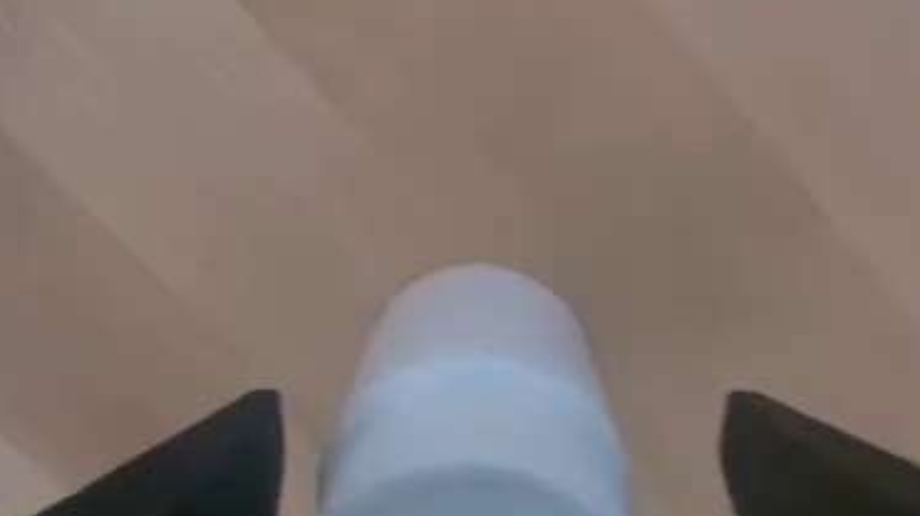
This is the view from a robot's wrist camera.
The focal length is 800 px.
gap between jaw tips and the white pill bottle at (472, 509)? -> 3.2 cm
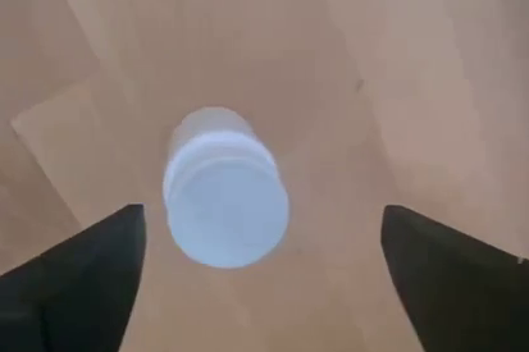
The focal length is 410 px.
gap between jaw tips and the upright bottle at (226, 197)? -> 1.7 cm
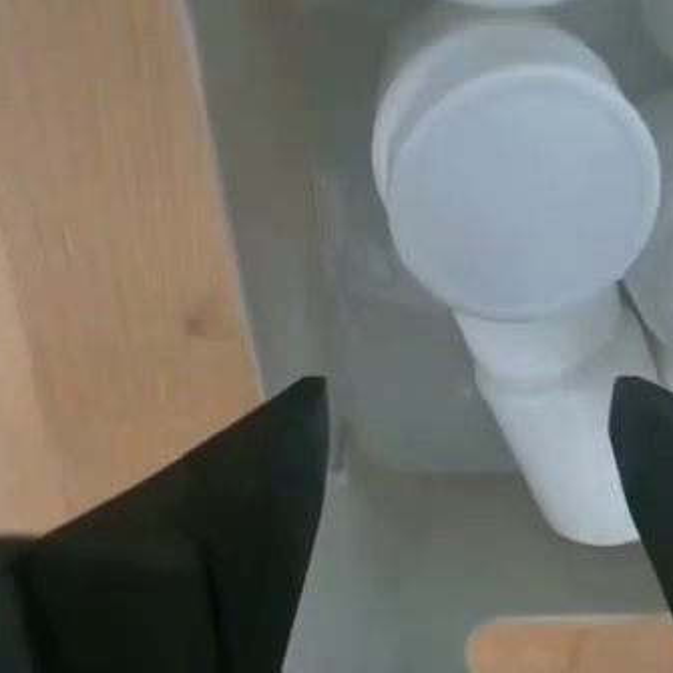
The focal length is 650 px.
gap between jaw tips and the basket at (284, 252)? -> 7.4 cm
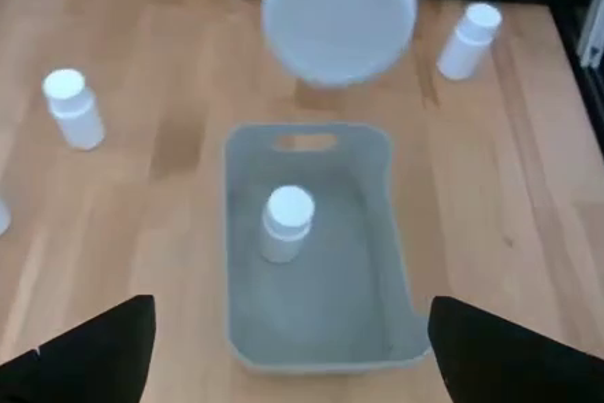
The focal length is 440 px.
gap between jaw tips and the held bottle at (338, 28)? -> 8.3 cm
